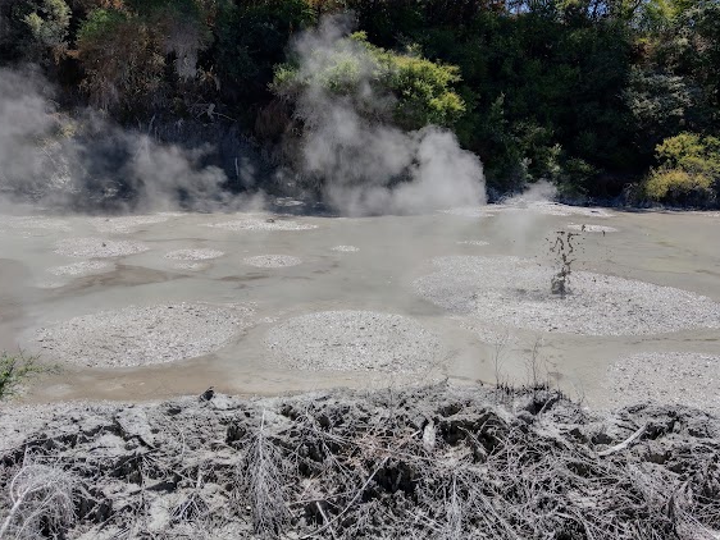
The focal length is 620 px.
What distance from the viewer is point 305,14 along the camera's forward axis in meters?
20.8

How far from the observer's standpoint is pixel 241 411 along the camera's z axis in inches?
195

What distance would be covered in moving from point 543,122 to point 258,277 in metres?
15.6

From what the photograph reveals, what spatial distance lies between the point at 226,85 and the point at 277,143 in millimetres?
2994

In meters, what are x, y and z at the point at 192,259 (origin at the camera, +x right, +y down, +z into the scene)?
(-3.08, -0.20, 11.52)

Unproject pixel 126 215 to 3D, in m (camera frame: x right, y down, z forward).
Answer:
(-5.85, -1.37, 15.62)

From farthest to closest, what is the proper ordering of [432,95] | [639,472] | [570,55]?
[570,55], [432,95], [639,472]

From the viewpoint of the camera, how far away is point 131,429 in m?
4.72

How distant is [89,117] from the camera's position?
18.8m

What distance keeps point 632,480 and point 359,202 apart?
14.4 metres

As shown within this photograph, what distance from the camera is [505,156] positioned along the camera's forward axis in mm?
21077

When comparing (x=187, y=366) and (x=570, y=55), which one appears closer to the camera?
(x=187, y=366)

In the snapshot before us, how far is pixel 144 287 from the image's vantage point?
9839 mm

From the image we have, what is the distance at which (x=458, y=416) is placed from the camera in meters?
4.62

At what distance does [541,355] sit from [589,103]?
58.9 ft

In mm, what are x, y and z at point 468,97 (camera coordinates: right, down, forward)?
(3693, -5880, 20993)

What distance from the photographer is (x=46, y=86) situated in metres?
18.9

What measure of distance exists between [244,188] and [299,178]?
1701 millimetres

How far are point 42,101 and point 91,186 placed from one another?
3.39m

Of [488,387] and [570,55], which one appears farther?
[570,55]

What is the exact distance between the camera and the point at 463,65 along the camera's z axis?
2208 cm

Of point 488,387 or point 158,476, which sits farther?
point 488,387

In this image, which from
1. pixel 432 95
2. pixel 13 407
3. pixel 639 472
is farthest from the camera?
pixel 432 95
